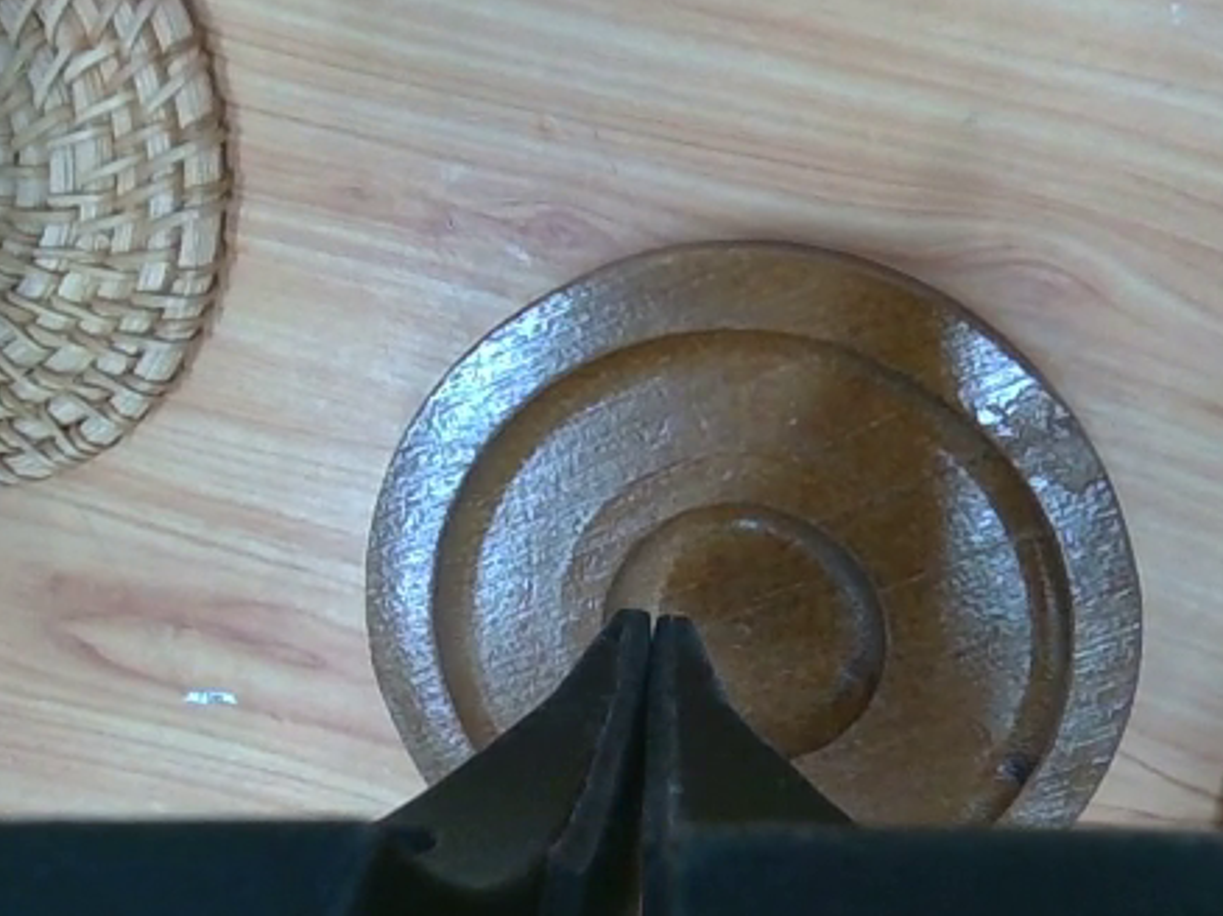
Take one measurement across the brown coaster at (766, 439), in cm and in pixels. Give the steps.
True size ≈ 10.4 cm
Edge pixels: (384, 490), (1132, 562)
Size in the image = √((1132 - 384)² + (562 - 490)²) = 751 px
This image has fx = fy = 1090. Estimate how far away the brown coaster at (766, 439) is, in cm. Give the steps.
Depth = focal length × true size / size in the image = 1090 × 10.4 / 751 = 15.1 cm
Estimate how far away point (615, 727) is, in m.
0.101
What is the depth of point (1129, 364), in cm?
14.3
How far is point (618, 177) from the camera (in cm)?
14.5
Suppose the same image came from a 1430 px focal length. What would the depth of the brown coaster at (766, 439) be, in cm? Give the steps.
Depth = focal length × true size / size in the image = 1430 × 10.4 / 751 = 19.8 cm
